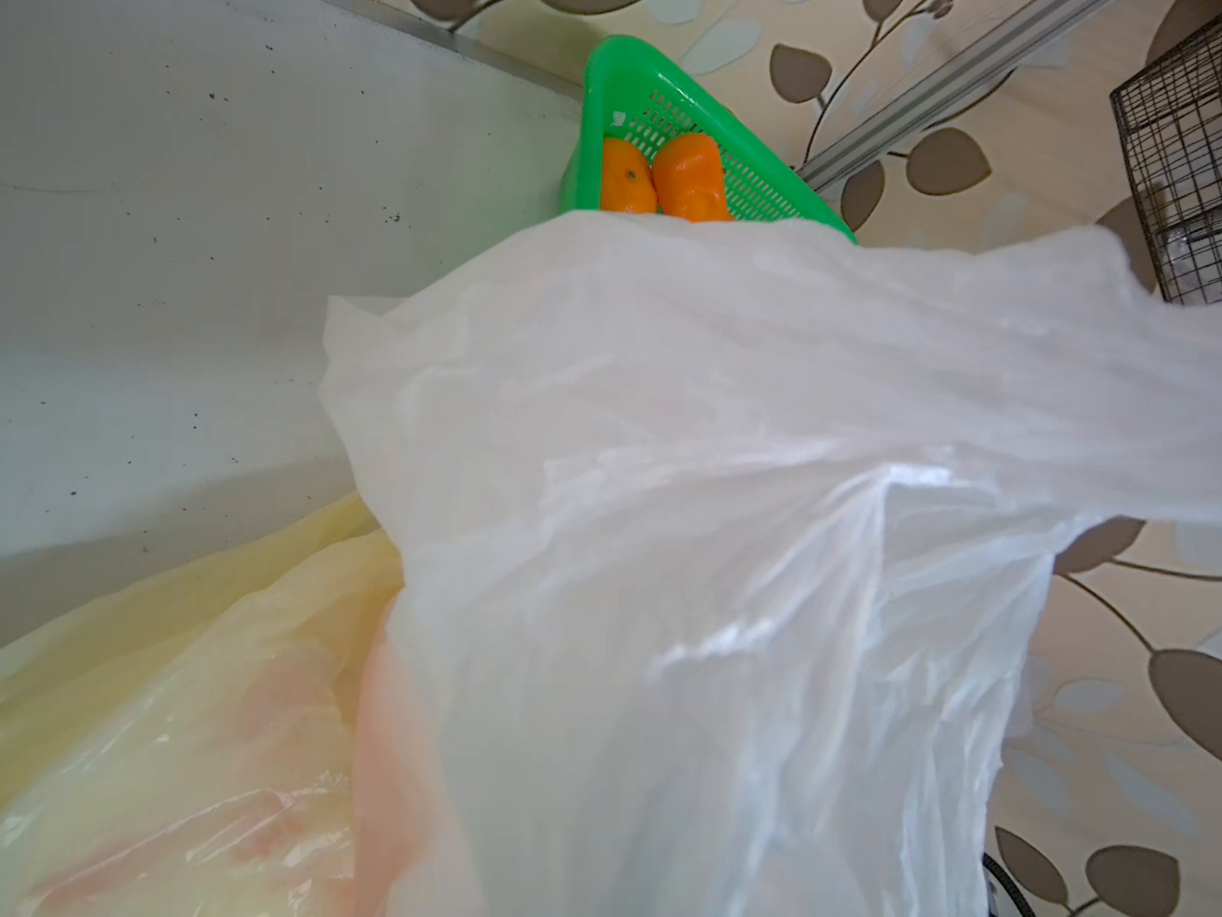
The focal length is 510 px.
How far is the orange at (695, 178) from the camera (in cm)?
40.8
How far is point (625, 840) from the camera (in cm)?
8.9
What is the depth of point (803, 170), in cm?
72.3
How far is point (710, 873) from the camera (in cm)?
9.5
